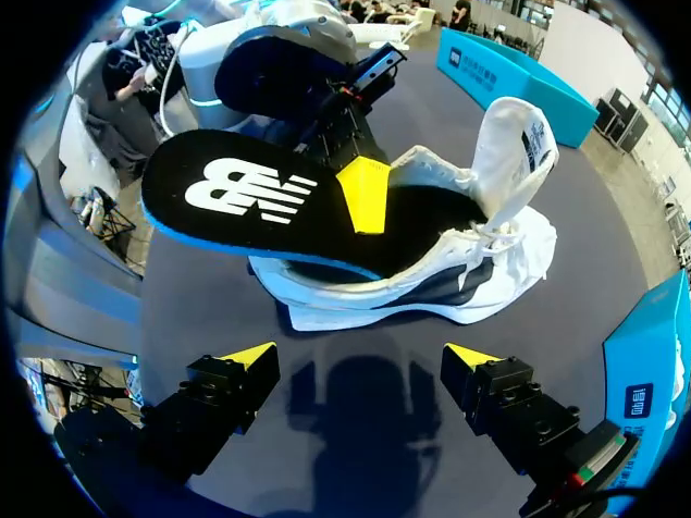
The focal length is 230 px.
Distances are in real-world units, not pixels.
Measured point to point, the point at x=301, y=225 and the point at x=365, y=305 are 0.071 m apart.
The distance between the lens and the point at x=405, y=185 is 0.142 m.
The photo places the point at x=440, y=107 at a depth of 0.343 m.
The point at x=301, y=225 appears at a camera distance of 0.096 m.
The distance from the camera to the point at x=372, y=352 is 0.191 m.
